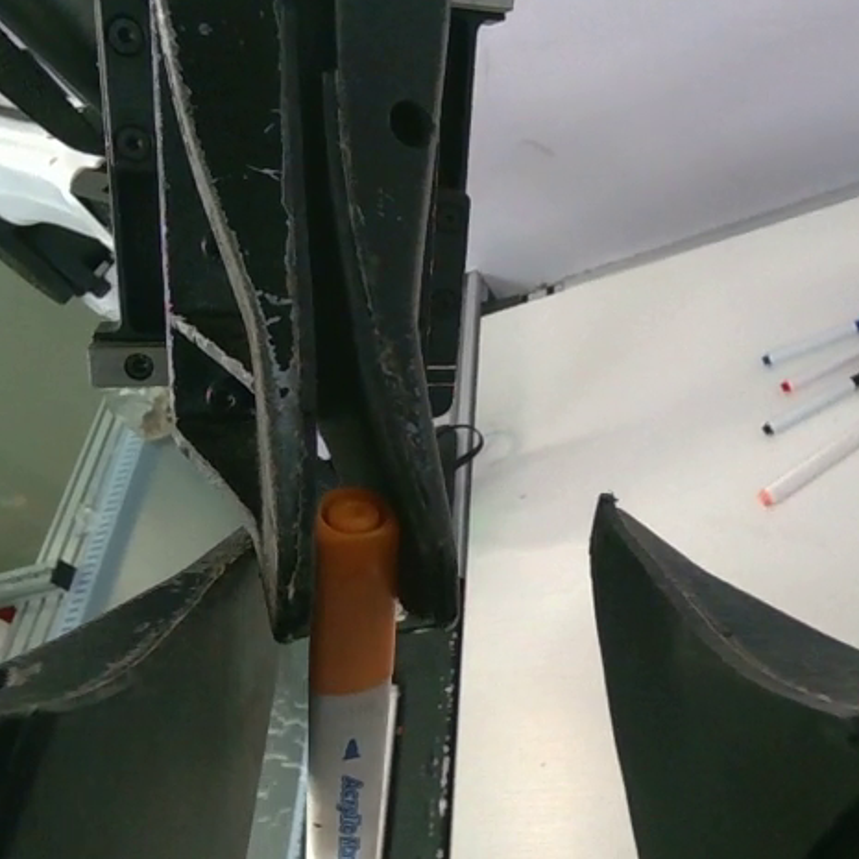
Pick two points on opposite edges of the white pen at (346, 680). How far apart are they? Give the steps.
True span: about 1.1 cm
Edge pixels: (311, 680), (392, 682)
Span in pixels = sqrt((392 - 311)^2 + (682 - 680)^2) = 81 px
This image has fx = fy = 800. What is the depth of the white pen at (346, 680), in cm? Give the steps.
Distance = focal length * true span / span in pixels = 800 * 1.1 / 81 = 10.9 cm
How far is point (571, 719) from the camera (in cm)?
54.5
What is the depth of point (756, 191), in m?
0.766
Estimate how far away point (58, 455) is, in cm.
167.6
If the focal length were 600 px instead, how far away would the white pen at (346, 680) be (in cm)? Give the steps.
Distance = focal length * true span / span in pixels = 600 * 1.1 / 81 = 8.1 cm
